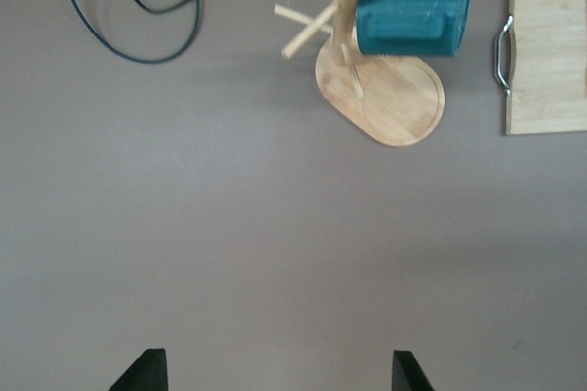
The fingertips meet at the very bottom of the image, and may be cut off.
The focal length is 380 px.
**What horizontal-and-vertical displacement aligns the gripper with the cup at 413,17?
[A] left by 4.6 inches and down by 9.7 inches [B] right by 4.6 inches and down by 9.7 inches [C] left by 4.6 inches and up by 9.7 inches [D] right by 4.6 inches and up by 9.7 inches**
[D] right by 4.6 inches and up by 9.7 inches

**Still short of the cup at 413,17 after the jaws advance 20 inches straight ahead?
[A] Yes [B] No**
[B] No

